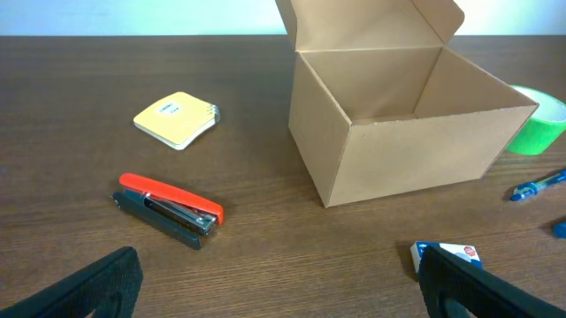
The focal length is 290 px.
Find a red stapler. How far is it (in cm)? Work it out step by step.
Pixel: (172, 208)
Endpoints: (157, 228), (177, 188)
Size in pixels = √((177 − 157)² + (228 − 188)²) = 45 px
True size ≈ 3.7 cm
Depth = focal length × true size ÷ size in pixels = 290 × 3.7 ÷ 45 = 23.8 cm
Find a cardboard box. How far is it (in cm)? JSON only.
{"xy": [423, 128], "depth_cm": 23.7}
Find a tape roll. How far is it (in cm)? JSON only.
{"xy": [545, 126], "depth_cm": 33.5}
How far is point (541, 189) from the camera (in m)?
0.32
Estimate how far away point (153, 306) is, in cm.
20.9
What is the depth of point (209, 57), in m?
0.49
